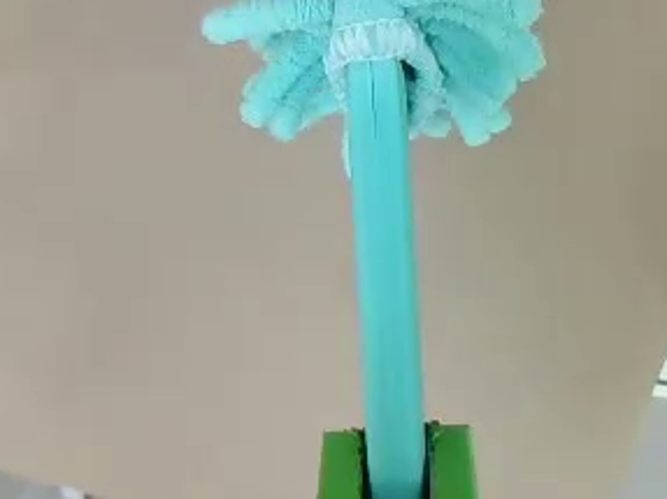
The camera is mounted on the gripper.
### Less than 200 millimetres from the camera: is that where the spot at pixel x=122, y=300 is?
no

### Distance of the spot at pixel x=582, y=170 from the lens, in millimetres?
411 millimetres

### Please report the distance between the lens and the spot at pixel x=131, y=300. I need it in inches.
19.7 inches

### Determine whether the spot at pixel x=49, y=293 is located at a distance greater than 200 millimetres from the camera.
yes

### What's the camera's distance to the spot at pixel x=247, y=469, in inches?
22.0 inches

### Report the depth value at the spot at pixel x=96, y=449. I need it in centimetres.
57.6 centimetres

